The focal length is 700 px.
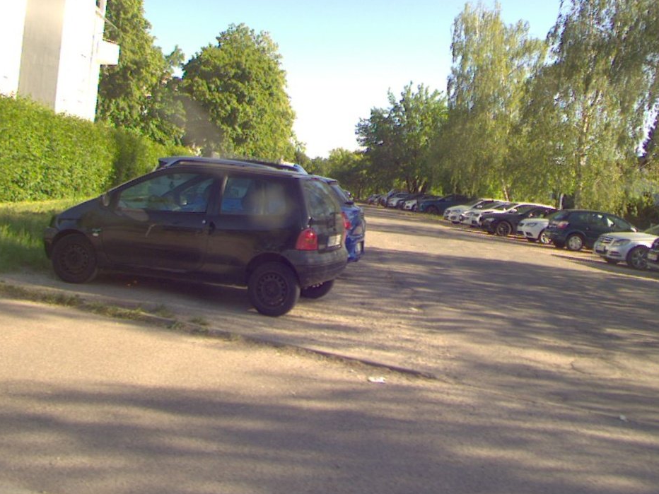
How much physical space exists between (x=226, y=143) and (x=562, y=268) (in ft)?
172

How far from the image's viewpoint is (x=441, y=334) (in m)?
7.22

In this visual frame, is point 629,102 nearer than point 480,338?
No

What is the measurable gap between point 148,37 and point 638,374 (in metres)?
62.4

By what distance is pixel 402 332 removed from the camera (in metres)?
7.14

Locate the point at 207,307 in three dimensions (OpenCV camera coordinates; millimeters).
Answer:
(-1276, 611, 7400)

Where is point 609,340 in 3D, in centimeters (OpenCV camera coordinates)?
(308, 99, 763)

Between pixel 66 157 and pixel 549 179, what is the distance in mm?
24103

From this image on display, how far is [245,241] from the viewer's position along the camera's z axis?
23.6ft

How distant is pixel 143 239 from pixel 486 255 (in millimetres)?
11194

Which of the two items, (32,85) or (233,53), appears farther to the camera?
(233,53)

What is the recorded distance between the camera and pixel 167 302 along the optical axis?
7345 mm

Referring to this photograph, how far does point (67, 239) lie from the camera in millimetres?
7807

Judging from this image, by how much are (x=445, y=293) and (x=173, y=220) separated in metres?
4.09

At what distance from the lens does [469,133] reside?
140 ft

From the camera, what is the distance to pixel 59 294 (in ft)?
23.0

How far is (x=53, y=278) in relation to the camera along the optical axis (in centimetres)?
801

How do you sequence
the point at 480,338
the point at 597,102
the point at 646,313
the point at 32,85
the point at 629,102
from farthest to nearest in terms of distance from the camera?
the point at 32,85 > the point at 597,102 > the point at 629,102 > the point at 646,313 > the point at 480,338

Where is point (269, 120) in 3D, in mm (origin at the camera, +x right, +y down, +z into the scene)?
(-6138, -12597, 71812)

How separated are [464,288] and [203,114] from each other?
62856mm

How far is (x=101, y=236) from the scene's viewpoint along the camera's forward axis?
7731mm

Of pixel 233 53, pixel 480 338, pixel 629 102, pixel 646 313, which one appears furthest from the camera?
pixel 233 53

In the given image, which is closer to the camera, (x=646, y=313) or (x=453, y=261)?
(x=646, y=313)
